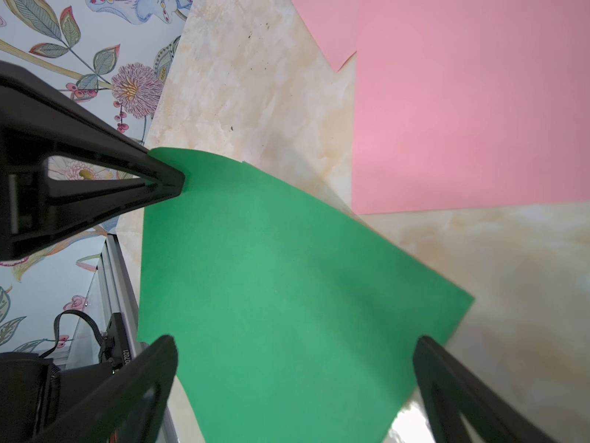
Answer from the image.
I want the one farther from the camera, the point at <517, 193> or the point at <243, 122>. the point at <243, 122>
How far into the scene is the point at <280, 205>, counting from the camera? about 17.0 cm
Any idea how far the point at <280, 205> is from the point at <205, 131>? about 17.9 cm
Camera distance of the point at <205, 131>? about 29.1 cm
Of the point at <249, 366> and the point at <392, 44>, which lies nearer to the camera? the point at <392, 44>
i need the depth for the point at <69, 136> about 9.1 cm
